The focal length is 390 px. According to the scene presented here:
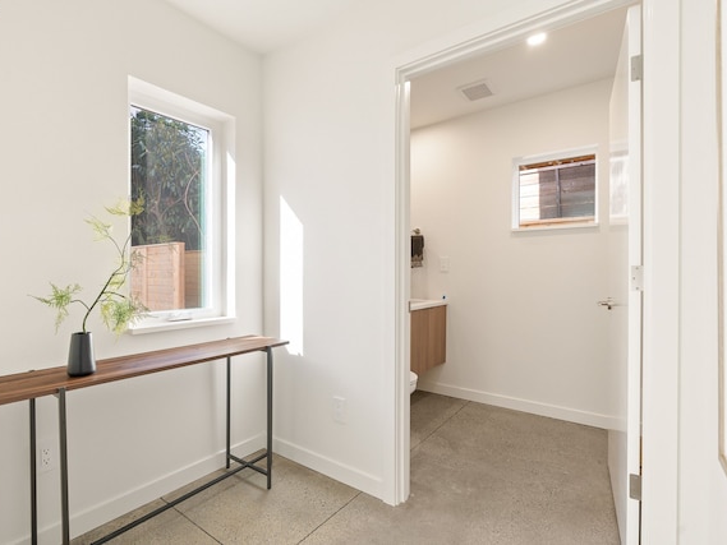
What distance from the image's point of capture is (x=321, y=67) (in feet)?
7.27

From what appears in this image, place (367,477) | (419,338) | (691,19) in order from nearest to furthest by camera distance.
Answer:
(691,19)
(367,477)
(419,338)

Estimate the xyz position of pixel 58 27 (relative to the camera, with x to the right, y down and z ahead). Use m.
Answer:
(-1.30, -1.04, 1.59)

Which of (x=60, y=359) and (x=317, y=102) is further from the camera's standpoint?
(x=317, y=102)

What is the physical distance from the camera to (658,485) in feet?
4.20

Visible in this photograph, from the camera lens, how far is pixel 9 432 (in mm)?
1472

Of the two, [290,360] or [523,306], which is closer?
[290,360]

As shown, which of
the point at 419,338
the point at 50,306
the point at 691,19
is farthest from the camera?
the point at 419,338

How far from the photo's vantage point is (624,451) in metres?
1.55

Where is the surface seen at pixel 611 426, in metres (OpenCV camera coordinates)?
(1.29, 0.81, 2.07)

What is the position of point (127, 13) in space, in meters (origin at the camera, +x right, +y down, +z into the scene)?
(-1.14, -1.25, 1.82)

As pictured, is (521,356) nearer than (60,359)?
No

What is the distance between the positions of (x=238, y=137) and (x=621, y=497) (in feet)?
8.68

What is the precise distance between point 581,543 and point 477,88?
285 centimetres

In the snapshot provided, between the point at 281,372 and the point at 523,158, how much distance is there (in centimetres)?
254

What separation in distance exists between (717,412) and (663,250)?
19.7 inches

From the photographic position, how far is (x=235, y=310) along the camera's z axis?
2.34 metres

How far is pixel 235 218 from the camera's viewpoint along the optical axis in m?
2.34

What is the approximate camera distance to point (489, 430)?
9.28 feet

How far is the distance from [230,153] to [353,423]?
175 centimetres

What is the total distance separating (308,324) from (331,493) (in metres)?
0.90

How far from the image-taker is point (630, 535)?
137 centimetres

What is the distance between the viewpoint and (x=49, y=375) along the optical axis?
4.72ft
